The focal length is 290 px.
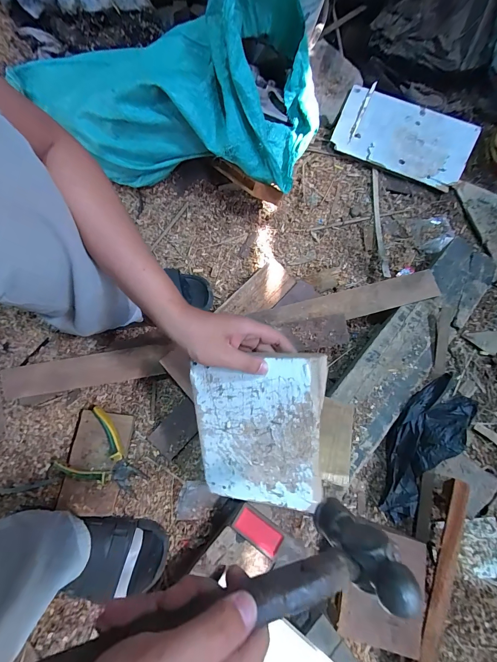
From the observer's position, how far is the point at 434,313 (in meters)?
0.59

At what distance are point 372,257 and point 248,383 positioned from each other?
51.2 centimetres

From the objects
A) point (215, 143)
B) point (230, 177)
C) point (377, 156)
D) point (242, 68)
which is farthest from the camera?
point (377, 156)

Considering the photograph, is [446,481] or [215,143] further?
[215,143]

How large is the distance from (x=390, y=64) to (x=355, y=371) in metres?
0.86

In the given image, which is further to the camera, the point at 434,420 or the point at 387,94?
the point at 387,94

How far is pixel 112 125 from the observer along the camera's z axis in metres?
0.60

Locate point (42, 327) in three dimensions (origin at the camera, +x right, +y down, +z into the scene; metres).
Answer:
(-0.445, -0.008, 0.637)

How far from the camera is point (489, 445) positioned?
570 mm

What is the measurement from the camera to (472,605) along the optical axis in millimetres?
491

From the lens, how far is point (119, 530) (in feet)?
1.60

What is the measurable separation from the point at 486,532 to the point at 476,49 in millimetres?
1125

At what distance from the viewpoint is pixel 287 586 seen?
205 mm

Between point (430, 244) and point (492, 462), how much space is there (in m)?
0.49

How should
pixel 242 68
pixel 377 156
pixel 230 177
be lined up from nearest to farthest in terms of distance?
pixel 242 68 < pixel 230 177 < pixel 377 156

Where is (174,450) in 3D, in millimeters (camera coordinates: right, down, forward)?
(-137, 221, 547)

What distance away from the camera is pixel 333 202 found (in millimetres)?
759

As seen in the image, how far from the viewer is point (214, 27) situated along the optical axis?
0.54 meters

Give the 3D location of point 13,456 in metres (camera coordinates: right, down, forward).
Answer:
(-0.435, 0.231, 0.544)

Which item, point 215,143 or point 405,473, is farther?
point 215,143

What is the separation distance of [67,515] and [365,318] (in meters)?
0.66

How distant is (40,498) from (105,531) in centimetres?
15.0

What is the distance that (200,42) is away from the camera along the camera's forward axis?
56.7 cm
